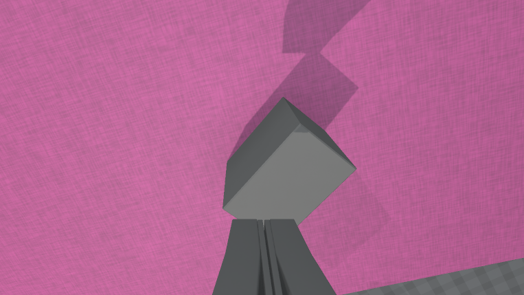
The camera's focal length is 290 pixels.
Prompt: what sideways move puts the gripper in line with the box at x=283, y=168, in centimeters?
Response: It comes to 2 centimeters to the right.

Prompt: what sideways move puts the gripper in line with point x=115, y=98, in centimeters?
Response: It comes to 10 centimeters to the left.

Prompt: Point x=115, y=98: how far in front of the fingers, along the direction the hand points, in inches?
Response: Roughly 5 inches ahead of the tips.

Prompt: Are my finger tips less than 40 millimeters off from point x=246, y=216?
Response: No.

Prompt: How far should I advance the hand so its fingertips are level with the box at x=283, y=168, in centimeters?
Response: Estimated 6 centimeters.

